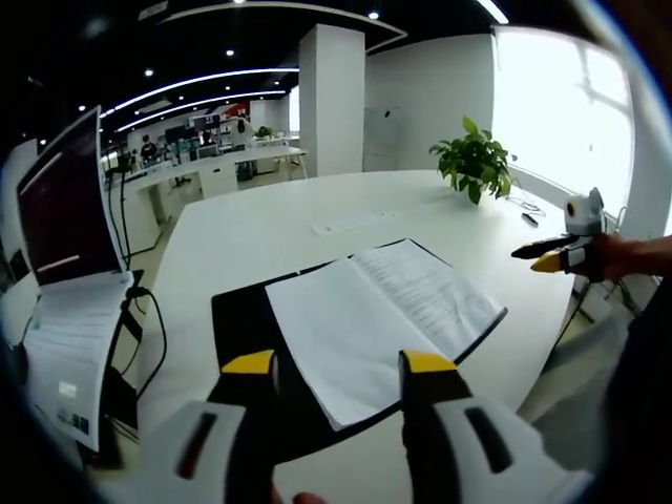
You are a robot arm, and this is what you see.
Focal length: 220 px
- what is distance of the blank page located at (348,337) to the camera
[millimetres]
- 309 millimetres
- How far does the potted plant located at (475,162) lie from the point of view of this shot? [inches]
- 28.9 inches
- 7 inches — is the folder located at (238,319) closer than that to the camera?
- no
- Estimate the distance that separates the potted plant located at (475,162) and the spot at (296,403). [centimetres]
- 97.6 centimetres
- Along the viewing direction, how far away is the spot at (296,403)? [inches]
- 8.7 inches
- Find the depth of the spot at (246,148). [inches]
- 110.8 inches
